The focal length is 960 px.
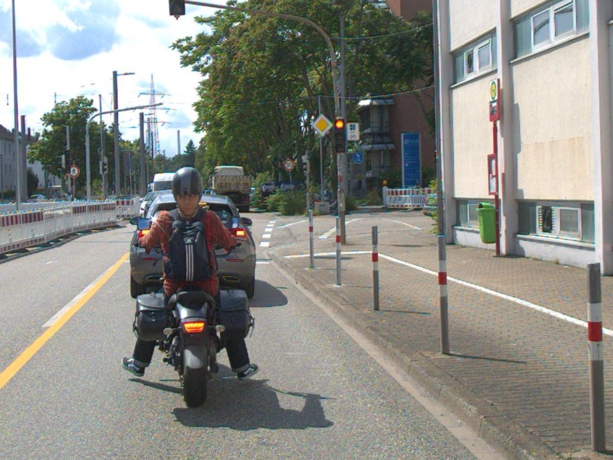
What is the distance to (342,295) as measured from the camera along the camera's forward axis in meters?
13.2

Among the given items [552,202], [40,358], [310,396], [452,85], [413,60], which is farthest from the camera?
[413,60]

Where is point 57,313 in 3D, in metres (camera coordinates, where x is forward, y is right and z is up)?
(11.66, -3.06, -0.98)

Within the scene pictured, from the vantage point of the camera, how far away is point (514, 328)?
375 inches

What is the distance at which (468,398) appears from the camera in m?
6.67

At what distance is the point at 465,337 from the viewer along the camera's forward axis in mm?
9132

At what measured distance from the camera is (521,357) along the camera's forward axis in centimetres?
802

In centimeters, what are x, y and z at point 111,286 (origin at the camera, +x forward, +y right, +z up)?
(1501, -308, -85)

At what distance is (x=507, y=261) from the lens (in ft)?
57.1

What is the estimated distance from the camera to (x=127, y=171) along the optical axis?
5514 centimetres

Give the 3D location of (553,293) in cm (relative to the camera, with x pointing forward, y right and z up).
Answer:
(1236, 308, -76)

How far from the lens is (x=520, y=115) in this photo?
18034 millimetres

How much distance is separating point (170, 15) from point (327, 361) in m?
15.8

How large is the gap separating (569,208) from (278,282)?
4923 millimetres

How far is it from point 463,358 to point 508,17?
11587mm

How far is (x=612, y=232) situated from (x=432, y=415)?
8.47 metres

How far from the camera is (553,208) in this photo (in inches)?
660

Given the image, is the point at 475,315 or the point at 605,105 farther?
the point at 605,105

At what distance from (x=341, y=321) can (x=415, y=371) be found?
3287 millimetres

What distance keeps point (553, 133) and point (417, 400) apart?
33.5 feet

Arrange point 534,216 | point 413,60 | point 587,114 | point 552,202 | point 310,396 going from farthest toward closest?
point 413,60
point 534,216
point 552,202
point 587,114
point 310,396

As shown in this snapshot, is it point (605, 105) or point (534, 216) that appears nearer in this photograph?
point (605, 105)

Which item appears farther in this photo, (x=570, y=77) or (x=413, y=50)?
(x=413, y=50)
